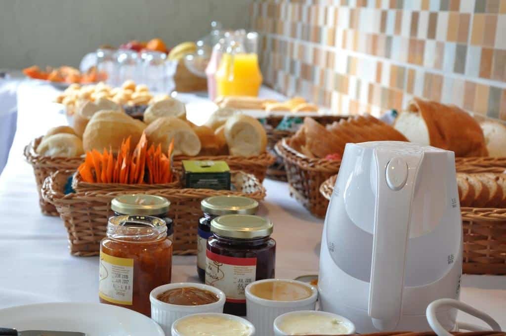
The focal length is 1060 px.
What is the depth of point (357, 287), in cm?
109.3
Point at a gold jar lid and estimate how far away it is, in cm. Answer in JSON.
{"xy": [241, 226], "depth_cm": 117.0}
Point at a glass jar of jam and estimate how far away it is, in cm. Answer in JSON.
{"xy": [134, 261], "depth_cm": 115.2}
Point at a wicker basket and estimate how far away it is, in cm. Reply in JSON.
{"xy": [98, 210], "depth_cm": 135.1}
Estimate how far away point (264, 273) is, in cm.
117.6
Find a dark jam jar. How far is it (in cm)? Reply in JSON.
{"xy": [238, 257], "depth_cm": 115.9}
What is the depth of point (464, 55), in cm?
191.8
